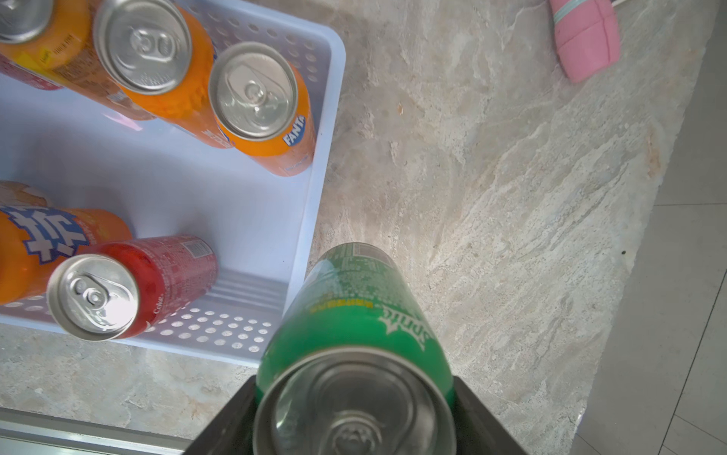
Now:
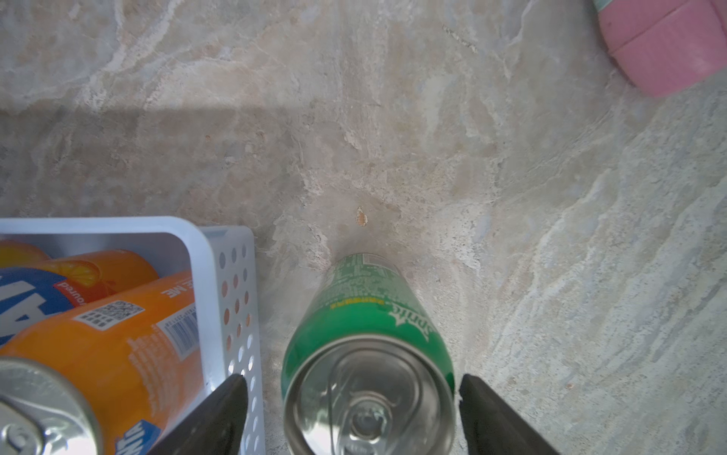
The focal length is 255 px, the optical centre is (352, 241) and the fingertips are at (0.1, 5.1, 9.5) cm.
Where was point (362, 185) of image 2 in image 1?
[404, 88]
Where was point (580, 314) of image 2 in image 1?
[516, 210]
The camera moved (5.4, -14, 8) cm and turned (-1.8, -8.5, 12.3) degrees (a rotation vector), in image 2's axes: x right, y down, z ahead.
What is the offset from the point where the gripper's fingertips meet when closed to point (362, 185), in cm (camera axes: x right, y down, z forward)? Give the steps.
Same point in image 1: (404, 88)
Lens distortion: small, but non-square pixels can throw off triangulation
Depth by eye ≈ 18.4 cm
Right of the camera ≈ 0.7 cm
Down from the camera ≈ -3.7 cm
Offset = (right, down, depth) - fingertips = (0.7, -3.7, 18.4) - (0.1, 5.1, 9.5) = (0.6, -8.8, 8.9) cm
Would closing now pinch that exact spot? no
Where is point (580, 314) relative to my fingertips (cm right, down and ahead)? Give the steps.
Same point in image 1: (516, 210)
Lens distortion: small
Corrected for the turn = (516, 210) rotated by (1.8, 8.5, -12.3) degrees = (564, 155)
Parallax in y = 155 - 314 = -159 px
Pixels from centre = 155 - 241 = -86 px
Depth = (focal length × move down - pixels from centre × move ahead) / parallax = (255 × (-14) - (-86) × 8) / (-159) = (-3570 - (-688)) / (-159) = -2882 / (-159) = 18.1 cm
Right of the camera ≈ 16.2 cm
Down from the camera ≈ 4.8 cm
Offset = (right, down, depth) - fingertips = (16.2, 4.8, 18.1) - (0.1, 5.1, 9.5) = (16.1, -0.3, 8.6) cm
Would closing now pinch that exact spot? no
